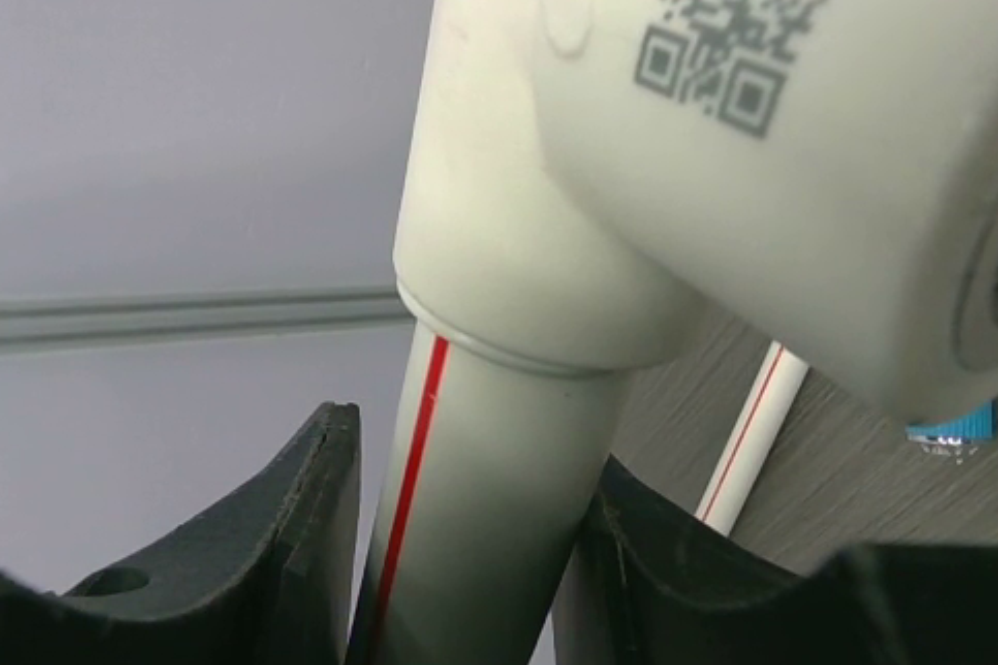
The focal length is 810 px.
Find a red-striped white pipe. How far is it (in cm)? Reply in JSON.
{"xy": [501, 449], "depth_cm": 8.9}
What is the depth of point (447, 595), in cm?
10.1
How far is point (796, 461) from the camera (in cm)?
49.9
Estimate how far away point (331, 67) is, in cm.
58.9
